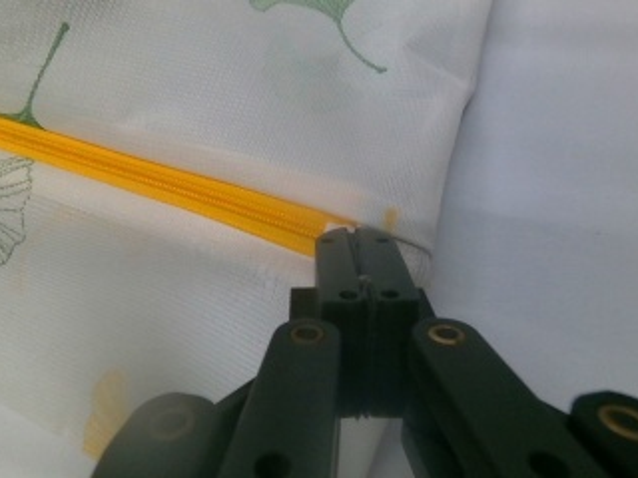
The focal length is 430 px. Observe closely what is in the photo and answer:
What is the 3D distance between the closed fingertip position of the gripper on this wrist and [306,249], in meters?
0.018

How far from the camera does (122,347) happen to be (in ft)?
0.467

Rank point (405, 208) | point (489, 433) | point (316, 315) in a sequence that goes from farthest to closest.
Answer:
point (405, 208)
point (316, 315)
point (489, 433)

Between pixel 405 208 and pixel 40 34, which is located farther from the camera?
pixel 40 34

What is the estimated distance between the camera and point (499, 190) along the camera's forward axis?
138 mm

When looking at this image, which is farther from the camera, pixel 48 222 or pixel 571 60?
pixel 48 222

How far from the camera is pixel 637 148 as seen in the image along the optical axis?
13.1 centimetres

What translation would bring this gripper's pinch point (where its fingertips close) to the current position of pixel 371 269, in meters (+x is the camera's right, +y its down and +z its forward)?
(0.003, 0.000, -0.024)

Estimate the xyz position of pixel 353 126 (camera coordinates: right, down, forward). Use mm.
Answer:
(11, -36, 138)

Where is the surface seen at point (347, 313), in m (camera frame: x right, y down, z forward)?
(0.005, 0.014, 0.079)

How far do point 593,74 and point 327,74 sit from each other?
3.42 inches

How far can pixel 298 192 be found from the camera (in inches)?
5.25

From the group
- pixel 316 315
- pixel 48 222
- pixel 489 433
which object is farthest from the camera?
pixel 48 222

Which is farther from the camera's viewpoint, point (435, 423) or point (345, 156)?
point (345, 156)

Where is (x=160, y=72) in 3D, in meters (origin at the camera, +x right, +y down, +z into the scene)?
(-0.061, -0.064, 0.165)

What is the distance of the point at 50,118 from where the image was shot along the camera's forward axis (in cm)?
17.7

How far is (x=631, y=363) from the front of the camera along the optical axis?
11.6 centimetres

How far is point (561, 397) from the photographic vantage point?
11.7 centimetres

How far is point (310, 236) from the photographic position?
0.126m

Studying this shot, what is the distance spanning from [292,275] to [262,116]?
0.193 ft

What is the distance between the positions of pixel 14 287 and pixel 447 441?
172mm

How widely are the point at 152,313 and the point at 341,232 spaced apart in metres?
0.071

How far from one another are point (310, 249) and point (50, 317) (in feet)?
0.348

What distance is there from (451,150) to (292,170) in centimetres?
4.9

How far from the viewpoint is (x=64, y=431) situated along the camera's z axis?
0.467 ft

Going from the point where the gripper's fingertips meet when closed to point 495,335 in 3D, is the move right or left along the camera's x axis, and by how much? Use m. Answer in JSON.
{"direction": "right", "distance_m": 0.043}

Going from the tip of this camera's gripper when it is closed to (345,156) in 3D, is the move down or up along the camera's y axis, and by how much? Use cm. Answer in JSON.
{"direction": "up", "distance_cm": 3.2}
